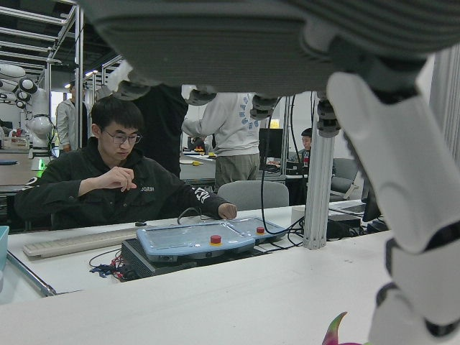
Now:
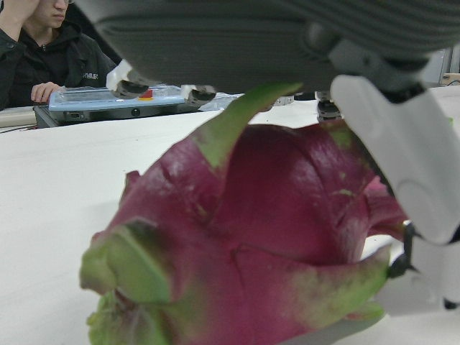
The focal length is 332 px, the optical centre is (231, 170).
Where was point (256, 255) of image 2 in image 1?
out of view
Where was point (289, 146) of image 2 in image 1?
out of view
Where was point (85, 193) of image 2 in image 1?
out of view
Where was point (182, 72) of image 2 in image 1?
on the gripper
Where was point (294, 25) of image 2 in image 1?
on the gripper
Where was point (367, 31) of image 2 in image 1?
on the gripper
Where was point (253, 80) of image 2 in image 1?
on the gripper
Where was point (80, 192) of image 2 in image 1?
out of view
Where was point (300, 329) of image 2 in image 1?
out of view
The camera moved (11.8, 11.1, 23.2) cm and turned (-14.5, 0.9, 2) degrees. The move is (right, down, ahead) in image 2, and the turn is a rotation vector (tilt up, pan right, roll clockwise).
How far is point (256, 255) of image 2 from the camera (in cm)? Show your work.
In image 1: out of view, so can't triangulate
Depth ≈ 10.9 cm
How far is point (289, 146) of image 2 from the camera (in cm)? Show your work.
In image 1: out of view, so can't triangulate
Depth ≈ 12.6 cm
